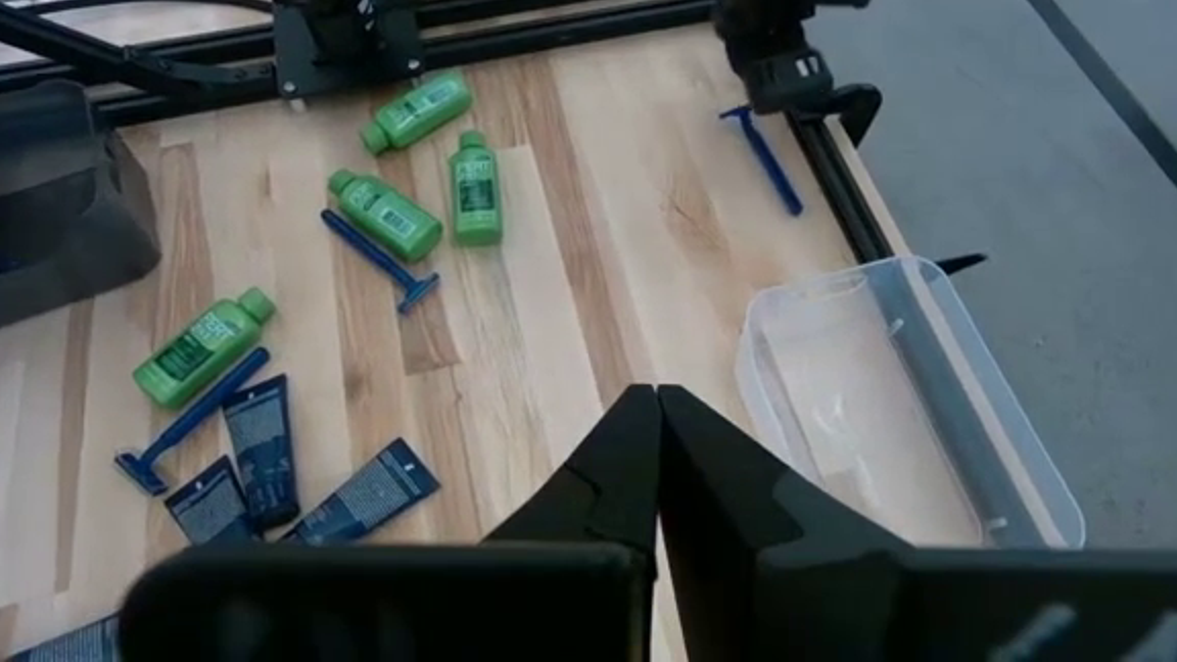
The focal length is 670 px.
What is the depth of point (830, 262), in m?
0.53
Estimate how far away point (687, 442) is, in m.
0.08
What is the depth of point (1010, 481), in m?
0.42
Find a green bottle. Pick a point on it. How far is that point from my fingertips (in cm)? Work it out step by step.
Where the fingertips would meet: pixel (658, 409), depth ≈ 10.9 cm
Green bottle: pixel (221, 334), depth ≈ 46.4 cm
Forward = object depth − fingertip depth = 46.4 − 10.9 = 35.5 cm
Right of the fingertips ≈ -27.1 cm
Down from the fingertips ≈ 0.8 cm
Total distance = √(forward² + right² + down²) = √(35.5² + (-27.1)² + 0.8²) = 44.7 cm
